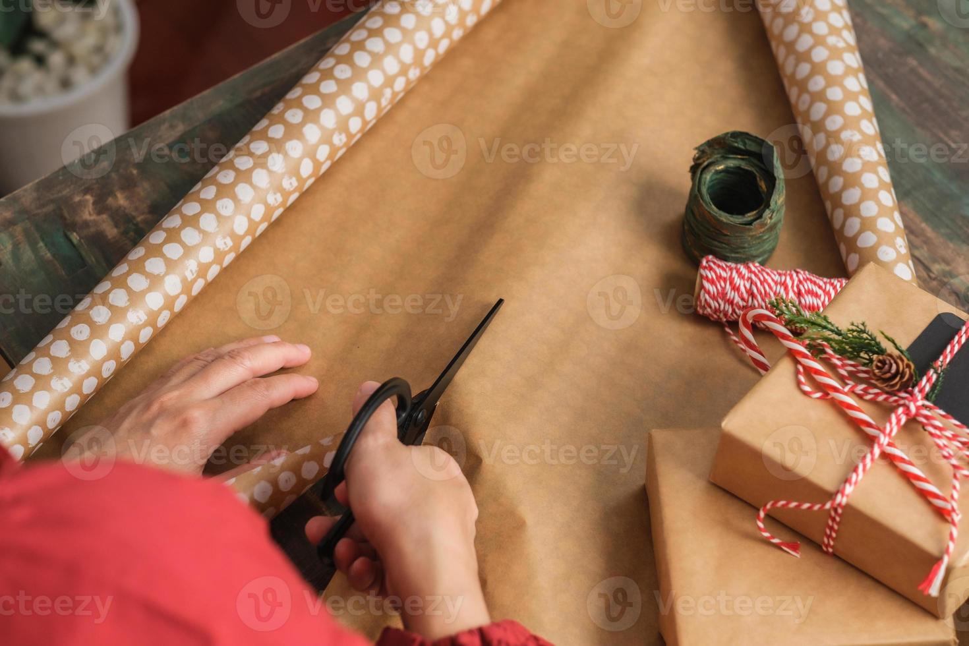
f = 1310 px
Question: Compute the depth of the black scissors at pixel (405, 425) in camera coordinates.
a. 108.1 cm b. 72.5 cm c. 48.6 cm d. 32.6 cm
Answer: b

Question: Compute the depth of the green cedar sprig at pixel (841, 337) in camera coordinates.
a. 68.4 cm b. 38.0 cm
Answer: a

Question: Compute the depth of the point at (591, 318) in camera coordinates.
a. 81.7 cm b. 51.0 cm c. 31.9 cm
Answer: a

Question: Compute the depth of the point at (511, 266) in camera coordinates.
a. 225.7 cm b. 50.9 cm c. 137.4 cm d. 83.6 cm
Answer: d

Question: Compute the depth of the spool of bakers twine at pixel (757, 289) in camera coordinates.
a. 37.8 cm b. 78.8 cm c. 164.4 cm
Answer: b

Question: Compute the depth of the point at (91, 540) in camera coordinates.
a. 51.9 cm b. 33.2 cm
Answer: a

